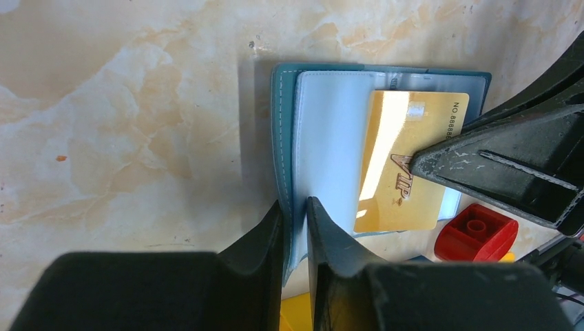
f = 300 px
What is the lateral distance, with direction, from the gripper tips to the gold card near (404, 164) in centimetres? 6 cm right.
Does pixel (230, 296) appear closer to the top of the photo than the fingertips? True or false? False.
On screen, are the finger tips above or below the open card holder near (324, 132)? Below.
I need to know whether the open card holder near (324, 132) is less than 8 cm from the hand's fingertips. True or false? True.
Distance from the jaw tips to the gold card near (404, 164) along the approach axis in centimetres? 3 cm.
